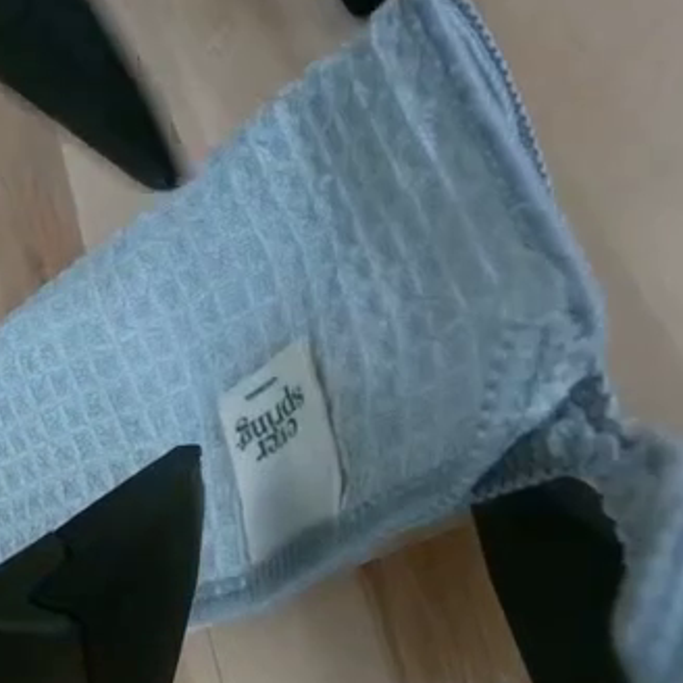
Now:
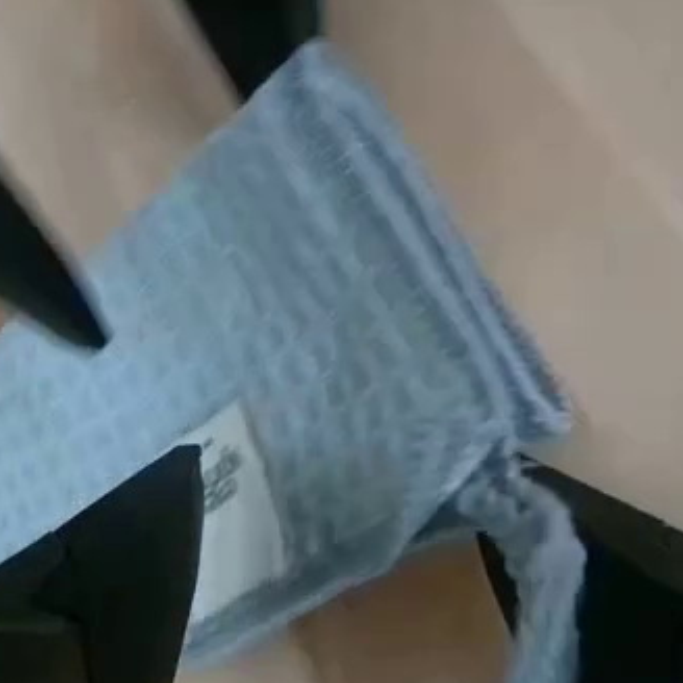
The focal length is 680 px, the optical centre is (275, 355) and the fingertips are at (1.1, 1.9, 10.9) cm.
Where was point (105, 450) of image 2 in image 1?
[176, 387]
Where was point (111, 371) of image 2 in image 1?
[186, 305]
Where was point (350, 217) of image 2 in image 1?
[450, 137]
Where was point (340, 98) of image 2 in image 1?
[451, 13]
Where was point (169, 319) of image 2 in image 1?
[253, 251]
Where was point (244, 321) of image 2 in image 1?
[331, 253]
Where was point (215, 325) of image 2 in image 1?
[300, 258]
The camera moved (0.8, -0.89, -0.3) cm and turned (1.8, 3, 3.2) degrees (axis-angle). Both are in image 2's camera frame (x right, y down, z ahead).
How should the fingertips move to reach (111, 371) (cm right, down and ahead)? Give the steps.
Same point in image 1: (186, 305)
Lens distortion: small
With the camera's turn undone = (186, 305) rotated by (-1.8, -3, -3.2) degrees = (148, 332)
Disparity in y = 332 - 371 = -39 px
Pixels from centre = 332 - 355 = -23 px
Depth = (focal length · move down - pixels from centre · move ahead) / disparity = (680 · (-0.89) - (-23) · (-0.3)) / (-39) = (-605.2 - 6.9) / (-39) = -612.1 / (-39) = 15.7 cm
Right of the camera = (x - centre x) · depth / focal length = (111 - 275) · 15.7 / 680 = -3.8 cm
Down from the camera = (y - centre y) · depth / focal length = (371 - 355) · 15.7 / 680 = 0.4 cm
Offset = (right, down, depth) - fingertips = (-3.8, 0.4, 15.7) - (1.1, 1.9, 10.9) = (-4.9, -1.5, 4.8) cm
Would closing now pinch that exact spot? no
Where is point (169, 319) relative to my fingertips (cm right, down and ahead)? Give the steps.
Same point in image 1: (253, 251)
Lens distortion: small
With the camera's turn undone = (253, 251) rotated by (-1.8, -3, -3.2) degrees = (212, 275)
Disparity in y = 275 - 319 = -44 px
Pixels from centre = 275 - 355 = -80 px
Depth = (focal length · move down - pixels from centre · move ahead) / disparity = (680 · (-0.89) - (-80) · (-0.3)) / (-44) = (-605.2 - 24) / (-44) = -629.2 / (-44) = 14.3 cm
Right of the camera = (x - centre x) · depth / focal length = (169 - 275) · 14.3 / 680 = -2.2 cm
Down from the camera = (y - centre y) · depth / focal length = (319 - 355) · 14.3 / 680 = -0.8 cm
Offset = (right, down, depth) - fingertips = (-2.2, -0.8, 14.3) - (1.1, 1.9, 10.9) = (-3.3, -2.7, 3.4) cm
Would closing now pinch that exact spot? no
